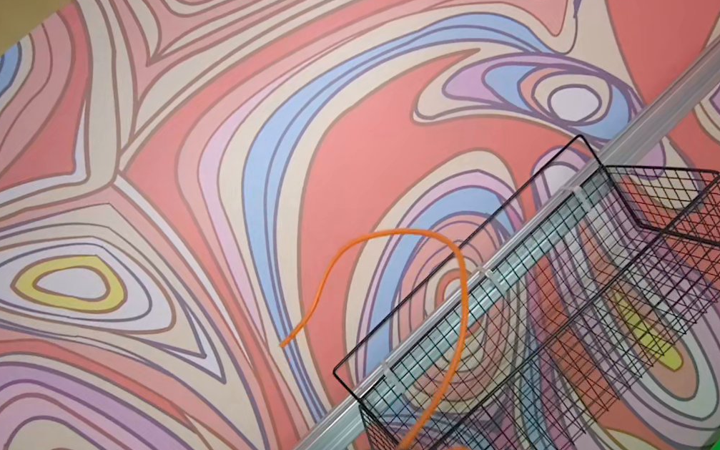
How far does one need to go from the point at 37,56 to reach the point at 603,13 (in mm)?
622

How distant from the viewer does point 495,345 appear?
58.2cm

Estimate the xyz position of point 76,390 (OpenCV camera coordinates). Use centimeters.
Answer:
(-29.4, 16.0, 52.1)

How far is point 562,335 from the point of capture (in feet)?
1.94

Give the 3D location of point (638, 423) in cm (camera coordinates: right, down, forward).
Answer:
(36.4, 24.0, 61.2)

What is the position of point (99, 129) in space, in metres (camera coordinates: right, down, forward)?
(-0.265, -0.093, 0.504)

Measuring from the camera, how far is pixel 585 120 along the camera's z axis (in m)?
0.57

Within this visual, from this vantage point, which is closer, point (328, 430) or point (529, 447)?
point (328, 430)

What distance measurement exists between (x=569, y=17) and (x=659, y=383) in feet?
1.48

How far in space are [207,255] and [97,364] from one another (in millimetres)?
152

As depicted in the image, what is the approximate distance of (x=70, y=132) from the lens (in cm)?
50.0

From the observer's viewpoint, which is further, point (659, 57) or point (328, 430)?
point (659, 57)

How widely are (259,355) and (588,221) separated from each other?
1.378 ft

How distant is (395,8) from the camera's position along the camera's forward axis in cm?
53.1

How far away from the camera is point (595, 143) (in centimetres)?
57.2

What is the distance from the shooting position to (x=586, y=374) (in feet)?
1.97

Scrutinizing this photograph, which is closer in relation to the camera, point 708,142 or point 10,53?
point 10,53

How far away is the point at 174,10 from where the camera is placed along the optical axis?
0.50 meters

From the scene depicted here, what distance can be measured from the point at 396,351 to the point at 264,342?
147 millimetres

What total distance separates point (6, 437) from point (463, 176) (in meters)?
0.55

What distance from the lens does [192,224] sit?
20.70 inches
